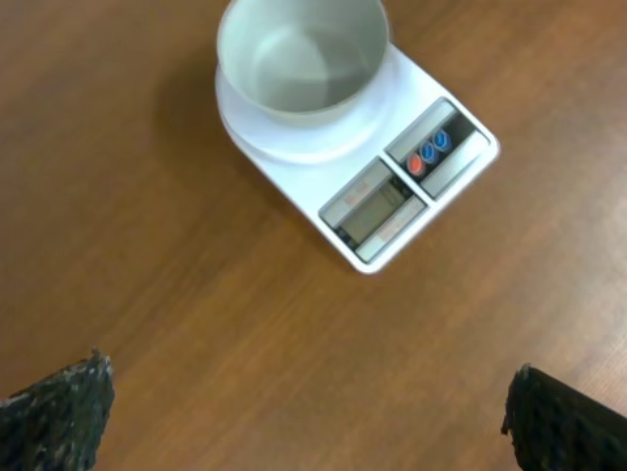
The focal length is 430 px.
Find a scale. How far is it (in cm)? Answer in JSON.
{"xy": [370, 170], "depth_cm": 33.4}
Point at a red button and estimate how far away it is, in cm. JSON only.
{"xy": [416, 165], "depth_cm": 33.4}
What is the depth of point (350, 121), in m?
0.324
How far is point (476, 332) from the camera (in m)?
0.321
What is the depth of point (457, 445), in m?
0.305
